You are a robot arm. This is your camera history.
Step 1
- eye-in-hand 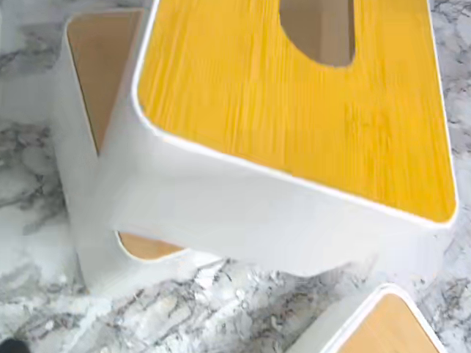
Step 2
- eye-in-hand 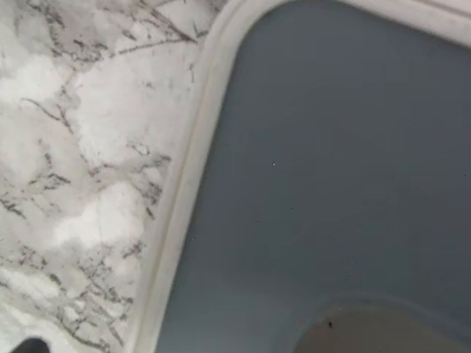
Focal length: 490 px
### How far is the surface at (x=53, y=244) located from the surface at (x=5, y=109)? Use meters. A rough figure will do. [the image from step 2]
Estimated: 0.04 m.

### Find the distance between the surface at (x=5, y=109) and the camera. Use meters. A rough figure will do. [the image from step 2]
That's 0.16 m.

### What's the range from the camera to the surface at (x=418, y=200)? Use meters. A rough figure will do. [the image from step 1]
The camera is 0.17 m from the surface at (x=418, y=200).

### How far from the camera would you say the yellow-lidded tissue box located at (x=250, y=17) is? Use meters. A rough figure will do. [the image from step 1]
That's 0.17 m.

